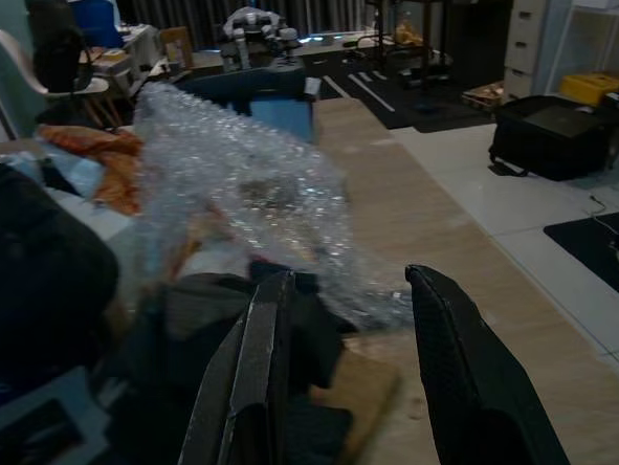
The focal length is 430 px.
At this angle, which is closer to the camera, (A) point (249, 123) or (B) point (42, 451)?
(B) point (42, 451)

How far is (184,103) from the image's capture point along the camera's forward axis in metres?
0.40

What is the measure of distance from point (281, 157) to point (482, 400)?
273 mm

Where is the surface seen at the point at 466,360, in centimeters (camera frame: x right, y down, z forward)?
(2.7, 2.2, 7.2)

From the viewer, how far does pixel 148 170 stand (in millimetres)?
261

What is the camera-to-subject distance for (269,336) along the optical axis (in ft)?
0.25

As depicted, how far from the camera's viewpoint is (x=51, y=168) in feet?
1.14

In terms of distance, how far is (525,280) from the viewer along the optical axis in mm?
274

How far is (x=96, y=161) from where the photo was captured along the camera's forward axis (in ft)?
0.96

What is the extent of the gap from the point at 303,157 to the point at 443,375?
27.2cm

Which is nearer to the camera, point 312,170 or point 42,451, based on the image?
point 42,451

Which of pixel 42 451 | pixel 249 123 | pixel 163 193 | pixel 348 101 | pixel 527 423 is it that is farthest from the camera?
pixel 348 101

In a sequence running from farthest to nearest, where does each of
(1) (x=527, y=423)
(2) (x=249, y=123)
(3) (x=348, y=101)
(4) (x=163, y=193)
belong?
(3) (x=348, y=101)
(2) (x=249, y=123)
(4) (x=163, y=193)
(1) (x=527, y=423)

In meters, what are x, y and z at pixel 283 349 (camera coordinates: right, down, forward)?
(-0.005, 0.021, 0.079)

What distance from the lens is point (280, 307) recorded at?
0.09 meters

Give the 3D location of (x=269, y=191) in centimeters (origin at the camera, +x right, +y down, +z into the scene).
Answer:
(-2.5, -2.7, 27.5)

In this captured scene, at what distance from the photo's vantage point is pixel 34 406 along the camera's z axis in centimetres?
17.0

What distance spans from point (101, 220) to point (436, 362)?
8.87 inches

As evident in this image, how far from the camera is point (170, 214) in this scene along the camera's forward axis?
0.23m

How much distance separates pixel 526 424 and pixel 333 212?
0.723 feet

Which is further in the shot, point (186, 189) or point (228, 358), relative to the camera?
point (186, 189)

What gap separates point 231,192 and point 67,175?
0.400ft
